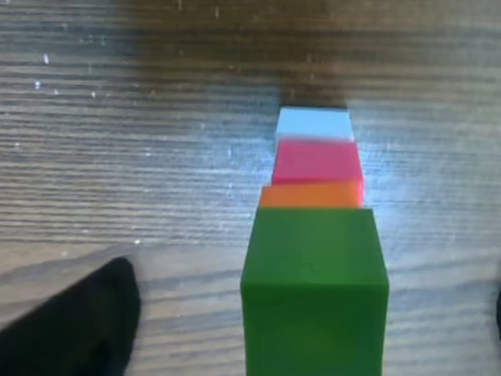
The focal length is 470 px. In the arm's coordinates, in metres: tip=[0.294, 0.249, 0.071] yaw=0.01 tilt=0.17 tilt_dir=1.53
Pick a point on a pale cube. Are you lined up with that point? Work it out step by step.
Pale cube: at (316, 125)
Spot straight below the gripper: (316, 285)
Gap right in the picture ≈ -0.001 m
Gap up in the picture ≈ 0.014 m
Picture right, in the arm's axes = (cos(yaw), sin(yaw)) = (cos(0.01), sin(0.01)) = (1.000, 0.010)
Picture up, in the arm's axes = (-sin(yaw), cos(yaw)) = (-0.010, 1.000)
Move = gap right × picture right + gap up × picture up = -0.001 × (1.000, 0.010) + 0.014 × (-0.010, 1.000) = (-0.001, 0.014) m
Goal = tip + move = (0.294, 0.249) + (-0.001, 0.014) = (0.293, 0.263) m
Distance to move = √((-0.001)² + 0.014²) = 0.014 m
Lined up (within 0.02 m)? 0.014 < 0.02, so yes
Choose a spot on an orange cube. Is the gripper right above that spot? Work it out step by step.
Orange cube: at (317, 194)
Spot straight below the gripper: (316, 285)
Gap right in the picture ≈ -0.001 m
Gap up in the picture ≈ 0.010 m
Picture right, in the arm's axes = (cos(yaw), sin(yaw)) = (cos(0.01), sin(0.01)) = (1.000, 0.010)
Picture up, in the arm's axes = (-sin(yaw), cos(yaw)) = (-0.010, 1.000)
Move = gap right × picture right + gap up × picture up = -0.001 × (1.000, 0.010) + 0.010 × (-0.010, 1.000) = (-0.001, 0.010) m
Goal = tip + move = (0.294, 0.249) + (-0.001, 0.010) = (0.293, 0.259) m
Distance to move = √((-0.001)² + 0.010²) = 0.010 m
Lined up (within 0.02 m)? 0.010 < 0.02, so yes
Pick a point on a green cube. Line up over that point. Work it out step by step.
Green cube: at (316, 294)
Spot straight below the gripper: (316, 285)
Gap right in the picture ≈ -0.001 m
Gap up in the picture ≈ 0.008 m
Picture right, in the arm's axes = (cos(yaw), sin(yaw)) = (cos(0.01), sin(0.01)) = (1.000, 0.010)
Picture up, in the arm's axes = (-sin(yaw), cos(yaw)) = (-0.010, 1.000)
Move = gap right × picture right + gap up × picture up = -0.001 × (1.000, 0.010) + 0.008 × (-0.010, 1.000) = (-0.001, 0.008) m
Goal = tip + move = (0.294, 0.249) + (-0.001, 0.008) = (0.293, 0.257) m
Distance to move = √((-0.001)² + 0.008²) = 0.008 m
Lined up to begin with (within 0.02 m)? 0.008 < 0.02, so yes
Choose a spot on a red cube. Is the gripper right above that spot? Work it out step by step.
Red cube: at (317, 160)
Spot straight below the gripper: (316, 285)
Gap right in the picture ≈ -0.001 m
Gap up in the picture ≈ 0.011 m
Picture right, in the arm's axes = (cos(yaw), sin(yaw)) = (cos(0.01), sin(0.01)) = (1.000, 0.010)
Picture up, in the arm's axes = (-sin(yaw), cos(yaw)) = (-0.010, 1.000)
Move = gap right × picture right + gap up × picture up = -0.001 × (1.000, 0.010) + 0.011 × (-0.010, 1.000) = (-0.001, 0.011) m
Goal = tip + move = (0.294, 0.249) + (-0.001, 0.011) = (0.293, 0.260) m
Distance to move = √((-0.001)² + 0.011²) = 0.011 m
Lined up (within 0.02 m)? 0.011 < 0.02, so yes
